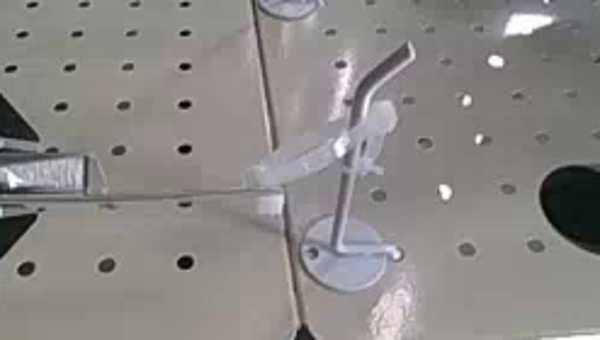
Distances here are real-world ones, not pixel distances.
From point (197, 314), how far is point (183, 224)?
approx. 3.9 centimetres
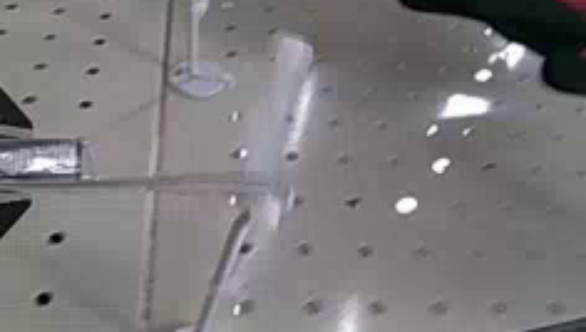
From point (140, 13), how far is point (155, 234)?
approx. 18.0 centimetres
